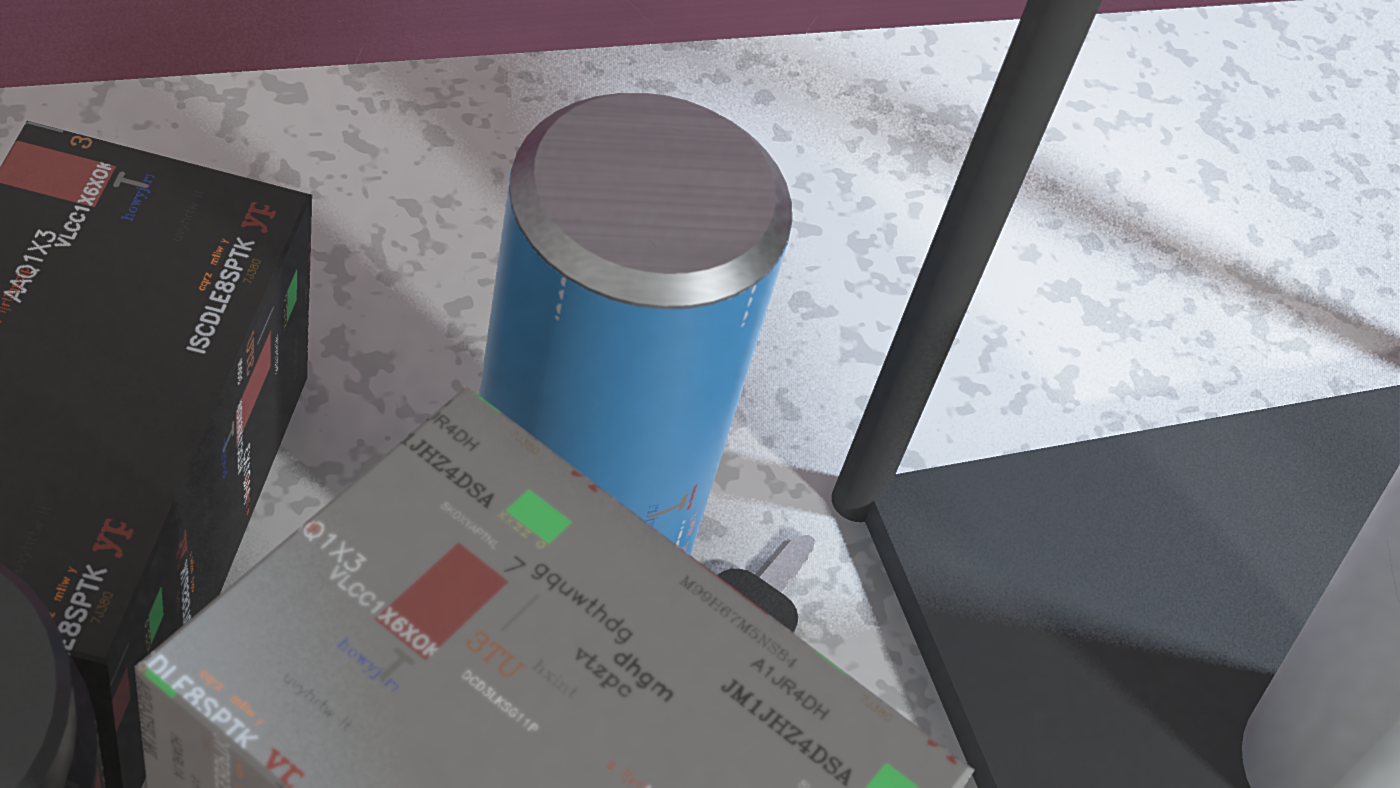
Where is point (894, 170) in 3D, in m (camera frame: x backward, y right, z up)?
(-0.572, 0.055, 0.064)

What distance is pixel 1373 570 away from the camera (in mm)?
394

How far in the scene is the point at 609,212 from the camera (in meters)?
0.36

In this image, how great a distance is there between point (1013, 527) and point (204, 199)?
8.13 inches

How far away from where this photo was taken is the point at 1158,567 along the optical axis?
1.613 feet

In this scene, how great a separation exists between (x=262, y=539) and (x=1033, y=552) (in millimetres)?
184

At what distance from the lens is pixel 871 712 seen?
0.27 meters

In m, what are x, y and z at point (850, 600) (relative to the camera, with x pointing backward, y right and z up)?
(-0.482, 0.036, -0.050)

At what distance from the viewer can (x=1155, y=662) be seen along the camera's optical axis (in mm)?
475

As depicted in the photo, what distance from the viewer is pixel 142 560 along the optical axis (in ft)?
1.24

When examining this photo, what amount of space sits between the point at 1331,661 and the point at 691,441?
141 millimetres

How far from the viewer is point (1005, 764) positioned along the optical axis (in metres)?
0.45

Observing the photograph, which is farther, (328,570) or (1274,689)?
(1274,689)

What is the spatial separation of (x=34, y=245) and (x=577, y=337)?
0.13 metres

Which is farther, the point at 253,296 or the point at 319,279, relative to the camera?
the point at 319,279

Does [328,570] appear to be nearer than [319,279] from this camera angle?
Yes

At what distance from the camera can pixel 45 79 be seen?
0.67 metres
